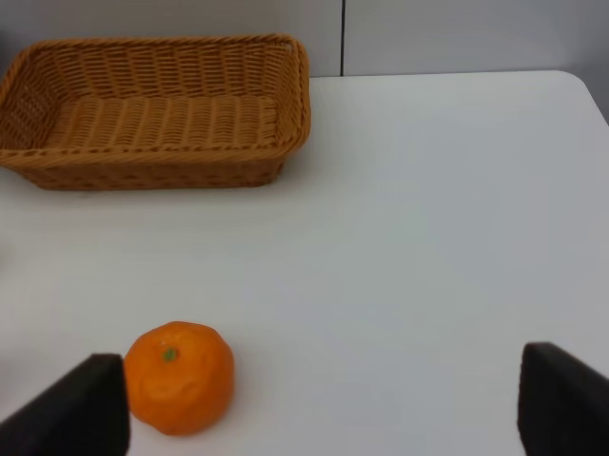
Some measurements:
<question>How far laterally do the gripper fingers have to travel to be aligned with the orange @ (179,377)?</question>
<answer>Maybe 8.0cm to the left.</answer>
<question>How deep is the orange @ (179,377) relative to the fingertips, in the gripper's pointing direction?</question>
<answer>Roughly 19.6cm.</answer>
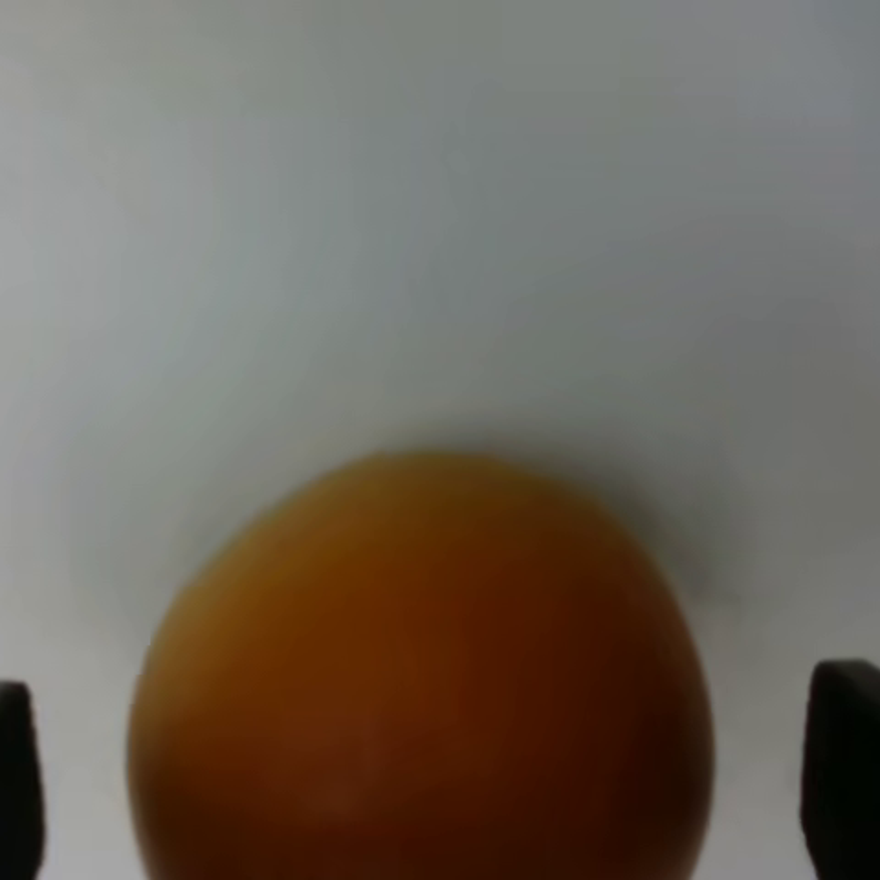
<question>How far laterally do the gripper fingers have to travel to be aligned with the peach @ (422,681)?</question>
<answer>Maybe 0.1cm to the left.</answer>
